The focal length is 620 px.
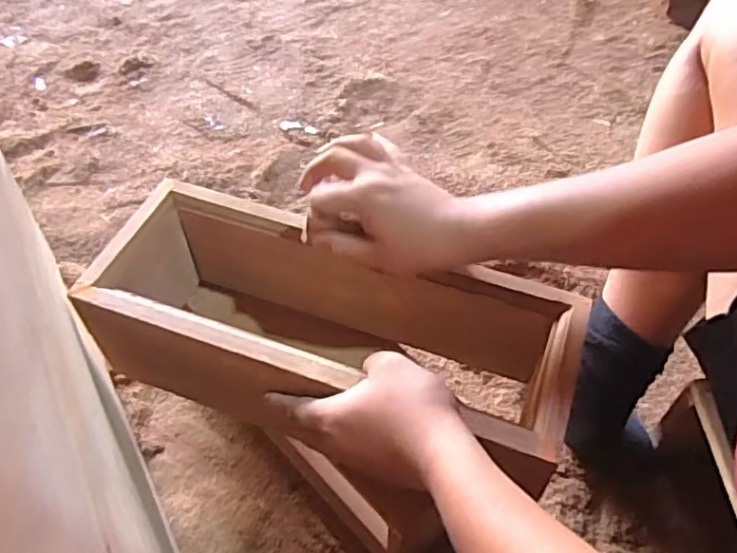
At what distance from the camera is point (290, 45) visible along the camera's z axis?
3.908 feet

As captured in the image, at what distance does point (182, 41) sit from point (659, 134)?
95.6 cm

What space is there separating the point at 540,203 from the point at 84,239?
0.667 metres

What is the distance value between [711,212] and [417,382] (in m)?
0.216

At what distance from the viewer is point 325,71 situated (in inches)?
44.68

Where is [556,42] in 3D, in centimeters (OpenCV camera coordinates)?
(36.0, -45.0, 118.2)

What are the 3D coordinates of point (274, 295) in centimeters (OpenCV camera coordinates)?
(-9.4, 1.8, 61.0)

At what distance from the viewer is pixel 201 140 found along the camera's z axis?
3.340 ft

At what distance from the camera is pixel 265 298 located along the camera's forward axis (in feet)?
2.025

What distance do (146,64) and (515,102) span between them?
680mm

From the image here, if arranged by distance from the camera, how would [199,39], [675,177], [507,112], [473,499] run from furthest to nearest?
1. [199,39]
2. [507,112]
3. [675,177]
4. [473,499]

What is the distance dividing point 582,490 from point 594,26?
91.5 cm

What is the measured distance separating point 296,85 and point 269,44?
14.6 centimetres

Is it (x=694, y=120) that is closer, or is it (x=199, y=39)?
(x=694, y=120)

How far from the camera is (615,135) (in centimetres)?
101.9

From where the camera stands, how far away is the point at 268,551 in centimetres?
61.8

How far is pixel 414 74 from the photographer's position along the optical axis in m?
1.132

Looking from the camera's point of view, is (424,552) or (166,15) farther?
(166,15)

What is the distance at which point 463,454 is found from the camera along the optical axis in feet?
1.193

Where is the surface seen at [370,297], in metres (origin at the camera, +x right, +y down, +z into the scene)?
(0.002, 0.019, 0.556)

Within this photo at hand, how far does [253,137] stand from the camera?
1.016m

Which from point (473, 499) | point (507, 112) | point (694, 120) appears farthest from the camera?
point (507, 112)

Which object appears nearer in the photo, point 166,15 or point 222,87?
point 222,87
